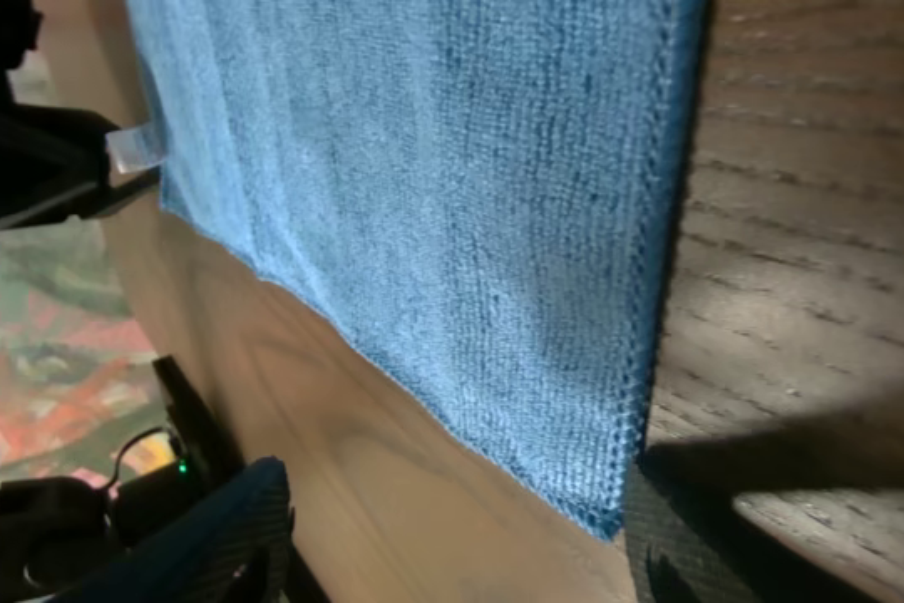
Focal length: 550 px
**Question:** Taking the point where the gripper's fingers meet when closed as the origin, give the x, y, z location of the small white tag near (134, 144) in inches along the camera axes, x right, y up, z backward.
**Answer:** -6.4, 4.5, -7.1

